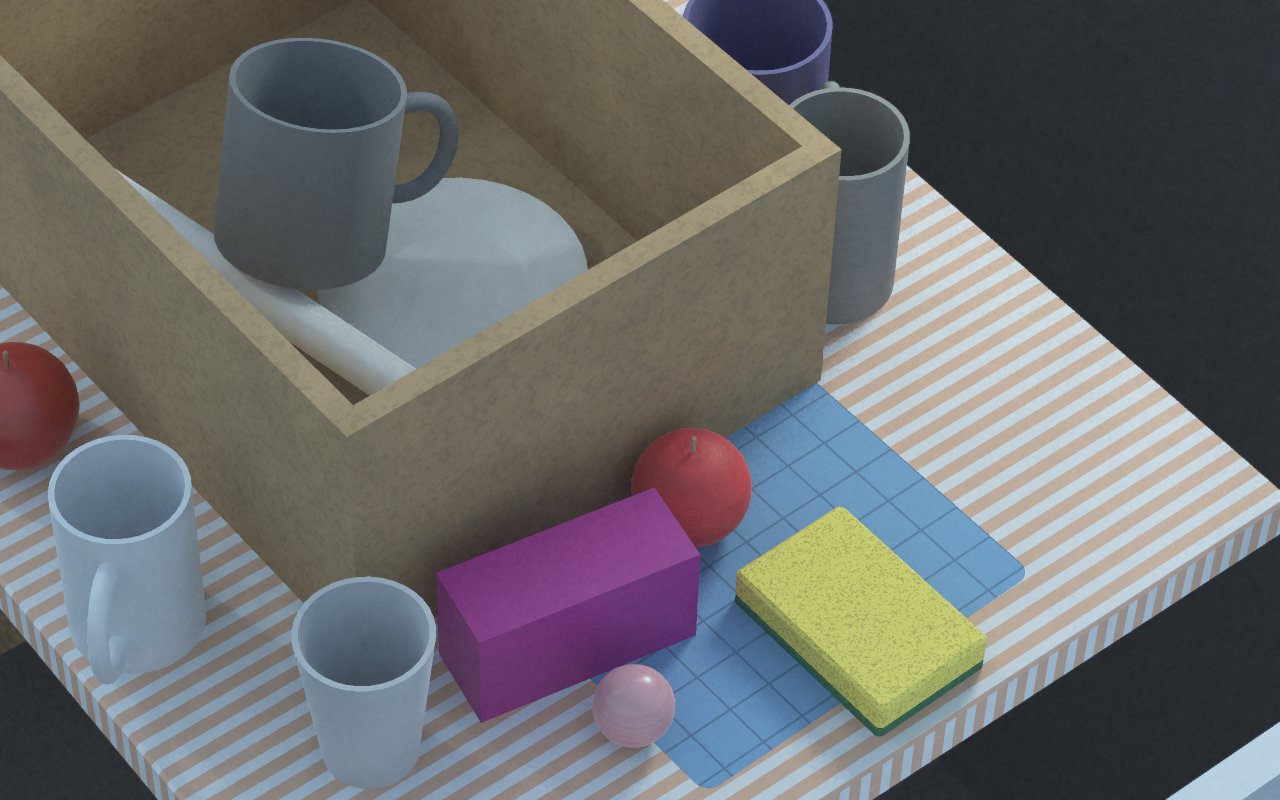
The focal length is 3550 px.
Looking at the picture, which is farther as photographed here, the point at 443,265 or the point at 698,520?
the point at 443,265

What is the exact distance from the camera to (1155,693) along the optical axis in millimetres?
2523

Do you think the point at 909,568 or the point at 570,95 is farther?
the point at 570,95

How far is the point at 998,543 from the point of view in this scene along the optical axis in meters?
1.797

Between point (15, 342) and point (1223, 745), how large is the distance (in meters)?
1.028

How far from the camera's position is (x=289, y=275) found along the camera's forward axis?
181.1 centimetres

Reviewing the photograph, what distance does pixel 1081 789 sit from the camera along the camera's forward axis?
105.44 inches

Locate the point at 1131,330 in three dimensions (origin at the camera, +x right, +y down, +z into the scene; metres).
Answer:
(0.323, -0.046, 2.332)

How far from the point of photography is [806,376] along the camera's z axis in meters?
1.856

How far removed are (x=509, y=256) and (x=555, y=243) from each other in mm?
26

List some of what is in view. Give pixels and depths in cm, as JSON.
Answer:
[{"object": "mug", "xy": [134, 578], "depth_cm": 167.7}]

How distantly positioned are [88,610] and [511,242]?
36.9cm

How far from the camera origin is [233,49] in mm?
2008

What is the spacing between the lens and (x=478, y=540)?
1.741 meters

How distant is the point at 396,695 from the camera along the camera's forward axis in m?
1.626

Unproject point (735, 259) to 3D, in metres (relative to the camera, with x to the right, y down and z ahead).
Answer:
(0.047, -0.069, 1.738)

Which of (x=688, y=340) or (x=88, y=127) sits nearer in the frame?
(x=688, y=340)

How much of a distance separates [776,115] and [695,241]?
92 millimetres
